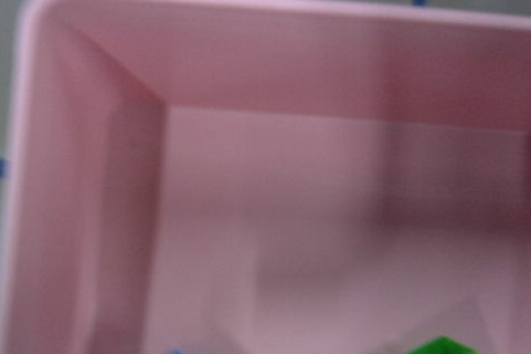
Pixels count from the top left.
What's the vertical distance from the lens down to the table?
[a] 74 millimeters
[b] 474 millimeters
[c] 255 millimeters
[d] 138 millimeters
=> c
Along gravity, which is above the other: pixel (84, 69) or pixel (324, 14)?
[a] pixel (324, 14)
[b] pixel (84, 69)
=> a
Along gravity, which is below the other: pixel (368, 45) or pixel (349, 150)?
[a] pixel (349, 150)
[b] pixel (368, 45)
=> a
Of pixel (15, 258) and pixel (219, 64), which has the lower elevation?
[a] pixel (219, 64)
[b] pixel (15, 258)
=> a
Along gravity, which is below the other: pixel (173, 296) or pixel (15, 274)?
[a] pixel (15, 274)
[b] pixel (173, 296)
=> b
